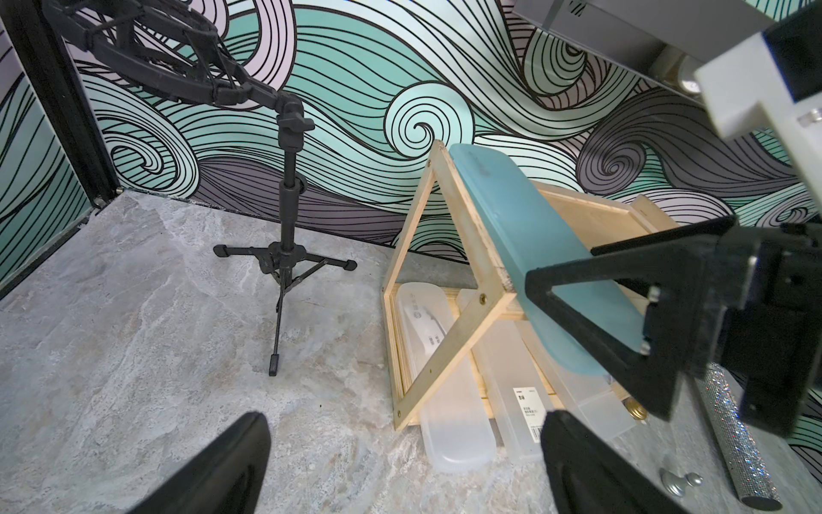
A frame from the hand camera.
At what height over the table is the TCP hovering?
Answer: 23.6 cm
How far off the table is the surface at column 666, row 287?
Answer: 27.8 cm
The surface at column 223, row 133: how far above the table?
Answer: 10.0 cm
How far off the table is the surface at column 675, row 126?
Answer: 29.5 cm
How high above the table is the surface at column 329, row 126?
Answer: 14.8 cm
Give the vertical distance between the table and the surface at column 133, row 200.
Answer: 0.0 cm
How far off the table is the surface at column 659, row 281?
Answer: 27.8 cm
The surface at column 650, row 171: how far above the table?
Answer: 23.0 cm
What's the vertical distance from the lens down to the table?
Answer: 33.4 cm
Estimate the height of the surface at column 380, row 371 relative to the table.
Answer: 0.0 cm
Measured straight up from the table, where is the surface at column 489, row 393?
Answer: 3.8 cm
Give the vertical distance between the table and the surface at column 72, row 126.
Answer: 7.4 cm
